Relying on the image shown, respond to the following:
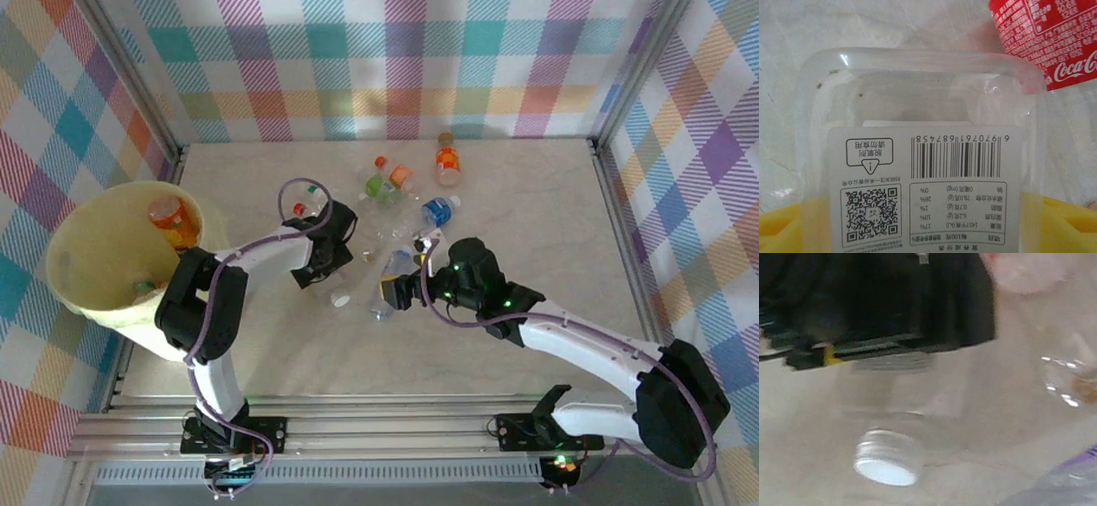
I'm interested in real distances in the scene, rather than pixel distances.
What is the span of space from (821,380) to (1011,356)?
0.157 metres

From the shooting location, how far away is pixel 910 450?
28.6 cm

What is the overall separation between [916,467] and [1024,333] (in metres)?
0.126

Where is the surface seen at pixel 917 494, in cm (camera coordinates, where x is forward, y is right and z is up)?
(29.4, -0.7, -7.3)

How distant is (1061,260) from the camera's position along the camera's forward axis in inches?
12.62

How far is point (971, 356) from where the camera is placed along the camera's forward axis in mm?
339

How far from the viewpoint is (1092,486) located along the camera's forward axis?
21.6 centimetres

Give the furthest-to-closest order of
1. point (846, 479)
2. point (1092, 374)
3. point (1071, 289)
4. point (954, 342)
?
point (1071, 289), point (846, 479), point (1092, 374), point (954, 342)

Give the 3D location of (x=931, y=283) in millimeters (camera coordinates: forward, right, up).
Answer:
(236, 2, 49)

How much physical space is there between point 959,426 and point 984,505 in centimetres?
5.7

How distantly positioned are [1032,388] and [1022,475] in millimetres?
60

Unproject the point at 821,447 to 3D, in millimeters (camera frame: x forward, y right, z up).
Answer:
(342, -78, -50)

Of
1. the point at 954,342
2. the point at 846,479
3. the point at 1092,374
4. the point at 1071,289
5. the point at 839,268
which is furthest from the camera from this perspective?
the point at 1071,289

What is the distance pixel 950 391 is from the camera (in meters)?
0.323

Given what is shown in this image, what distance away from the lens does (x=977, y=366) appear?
1.090 feet

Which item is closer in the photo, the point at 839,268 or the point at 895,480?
the point at 839,268

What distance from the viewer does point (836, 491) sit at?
1.040ft

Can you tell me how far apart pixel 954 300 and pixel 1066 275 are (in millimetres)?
140

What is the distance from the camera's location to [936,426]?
315mm

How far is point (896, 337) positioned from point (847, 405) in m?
0.150

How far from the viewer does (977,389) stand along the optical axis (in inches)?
12.66

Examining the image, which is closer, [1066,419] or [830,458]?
[1066,419]

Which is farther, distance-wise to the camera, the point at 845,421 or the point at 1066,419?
the point at 845,421
